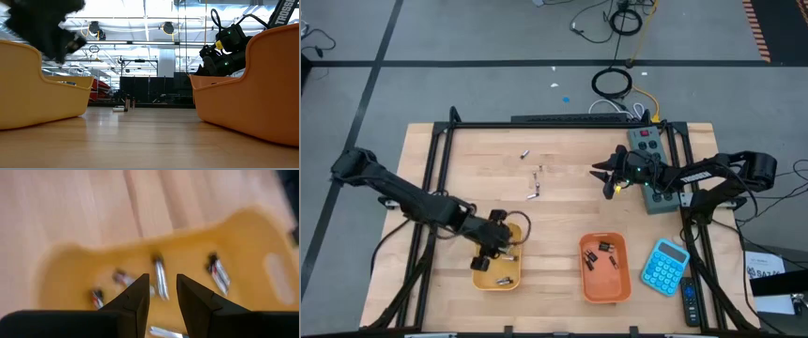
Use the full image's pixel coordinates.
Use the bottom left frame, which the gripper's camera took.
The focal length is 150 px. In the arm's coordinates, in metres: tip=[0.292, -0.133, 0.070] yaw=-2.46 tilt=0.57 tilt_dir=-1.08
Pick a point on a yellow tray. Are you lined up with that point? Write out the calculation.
Yellow tray: at (261, 225)
Spot straight below the gripper: (151, 284)
Error right in the picture ≈ 0.148 m
Error up in the picture ≈ 0.078 m
Picture right, in the arm's axes = (cos(yaw), sin(yaw)) = (cos(-2.46), sin(-2.46)) = (-0.777, -0.630)
Picture up, in the arm's axes = (-sin(yaw), cos(yaw)) = (0.630, -0.777)
Move = error right × picture right + error up × picture up = 0.148 × (-0.777, -0.630) + 0.078 × (0.630, -0.777) = (-0.066, -0.154) m
Target = tip + move = (0.292, -0.133) + (-0.066, -0.154) = (0.226, -0.287) m
Length of the move = √((-0.066)² + (-0.154)²) = 0.168 m
Lined up (within 0.02 m)? 0.168 ≥ 0.02, so no
